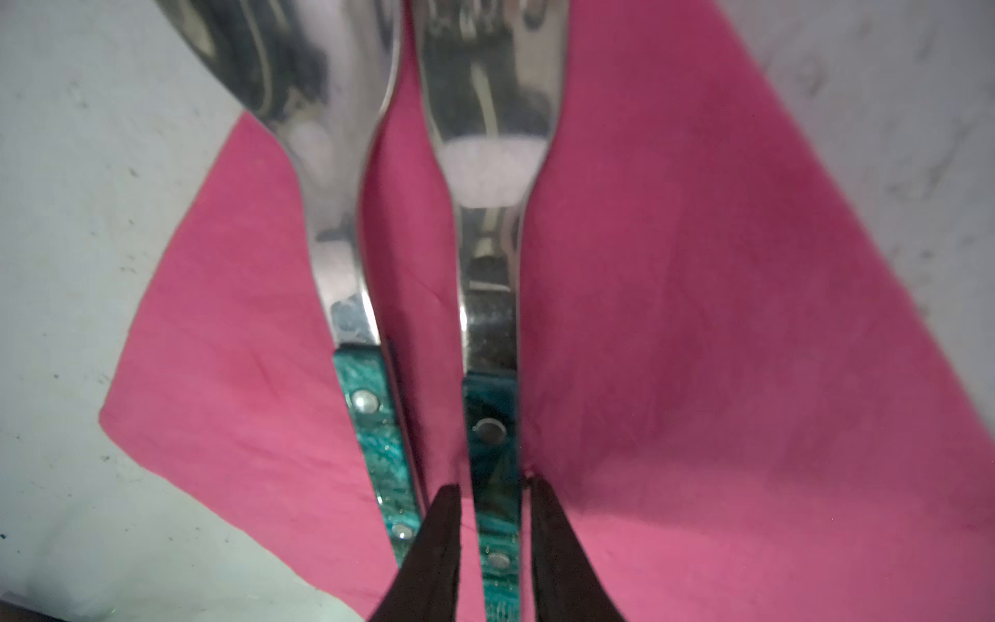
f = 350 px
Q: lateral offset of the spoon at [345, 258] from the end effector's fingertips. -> 0.027 metres to the left
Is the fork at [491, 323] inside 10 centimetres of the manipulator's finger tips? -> Yes
